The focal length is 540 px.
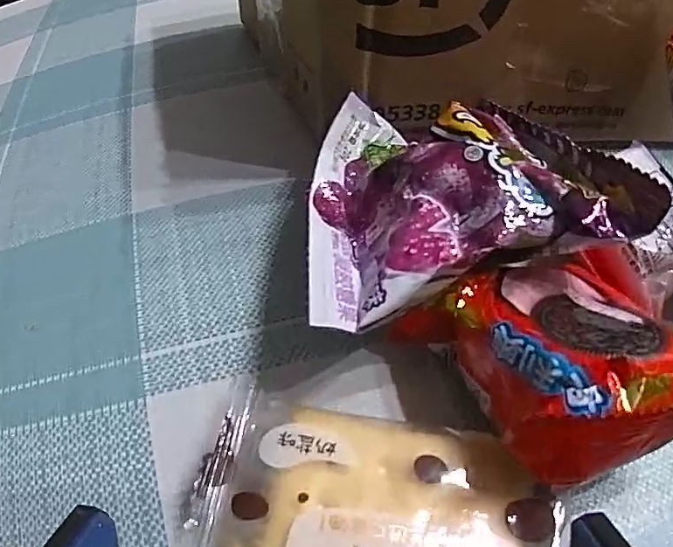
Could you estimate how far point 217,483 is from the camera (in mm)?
108

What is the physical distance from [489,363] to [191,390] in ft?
0.260

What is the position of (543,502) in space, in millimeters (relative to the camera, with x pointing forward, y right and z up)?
(104, 46, -49)

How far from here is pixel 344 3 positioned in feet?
0.496

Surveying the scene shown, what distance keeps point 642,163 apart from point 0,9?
1.660ft

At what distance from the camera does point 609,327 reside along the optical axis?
0.108 meters

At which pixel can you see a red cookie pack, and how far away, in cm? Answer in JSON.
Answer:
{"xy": [573, 370], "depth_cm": 9.5}

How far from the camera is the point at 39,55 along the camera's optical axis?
0.953ft

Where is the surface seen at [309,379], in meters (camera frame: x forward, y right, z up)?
(0.144, -0.007, -0.029)

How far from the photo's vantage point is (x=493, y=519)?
10.1cm

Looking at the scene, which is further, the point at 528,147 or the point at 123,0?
the point at 123,0

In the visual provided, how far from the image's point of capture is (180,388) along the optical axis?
141 mm

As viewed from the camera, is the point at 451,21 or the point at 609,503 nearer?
the point at 609,503

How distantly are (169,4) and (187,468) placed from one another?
1.057 ft

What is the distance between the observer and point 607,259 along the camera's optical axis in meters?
0.143

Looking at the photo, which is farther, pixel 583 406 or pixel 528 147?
pixel 528 147

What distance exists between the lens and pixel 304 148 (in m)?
0.212

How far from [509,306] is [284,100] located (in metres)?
0.160

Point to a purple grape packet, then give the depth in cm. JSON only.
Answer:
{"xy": [425, 213], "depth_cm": 12.6}
